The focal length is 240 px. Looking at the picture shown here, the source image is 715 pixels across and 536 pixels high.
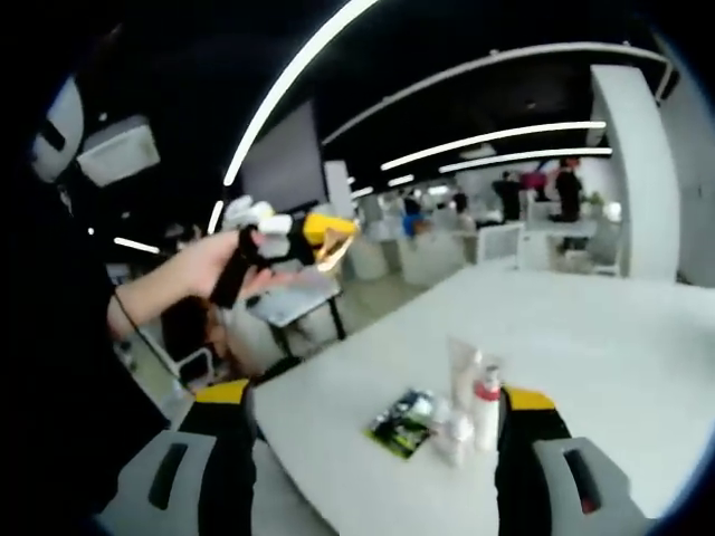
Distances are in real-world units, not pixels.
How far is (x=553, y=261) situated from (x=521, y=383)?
2579 mm

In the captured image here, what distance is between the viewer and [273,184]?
2.547ft

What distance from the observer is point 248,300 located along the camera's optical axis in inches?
35.36

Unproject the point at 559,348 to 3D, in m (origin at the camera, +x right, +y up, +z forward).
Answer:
(0.453, -0.168, 0.424)

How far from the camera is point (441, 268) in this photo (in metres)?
2.850

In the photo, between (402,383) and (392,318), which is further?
(392,318)

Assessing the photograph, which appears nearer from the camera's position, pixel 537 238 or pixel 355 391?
pixel 355 391

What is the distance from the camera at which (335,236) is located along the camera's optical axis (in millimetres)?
212

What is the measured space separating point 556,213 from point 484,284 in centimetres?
276.1

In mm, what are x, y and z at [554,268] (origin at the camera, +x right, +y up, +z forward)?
(2140, 130, 2178)

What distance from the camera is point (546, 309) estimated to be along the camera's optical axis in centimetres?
60.7

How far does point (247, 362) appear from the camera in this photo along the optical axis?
1537 mm

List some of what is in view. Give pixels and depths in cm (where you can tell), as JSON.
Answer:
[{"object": "green packet", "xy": [404, 421], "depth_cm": 37.5}, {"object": "white table", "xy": [580, 334]}]

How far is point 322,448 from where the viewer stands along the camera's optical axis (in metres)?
0.344

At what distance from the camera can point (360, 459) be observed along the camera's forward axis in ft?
1.021

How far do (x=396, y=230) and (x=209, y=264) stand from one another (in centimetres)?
325.8

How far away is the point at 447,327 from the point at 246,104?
2.990m

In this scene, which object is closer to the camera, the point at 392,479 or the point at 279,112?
the point at 392,479
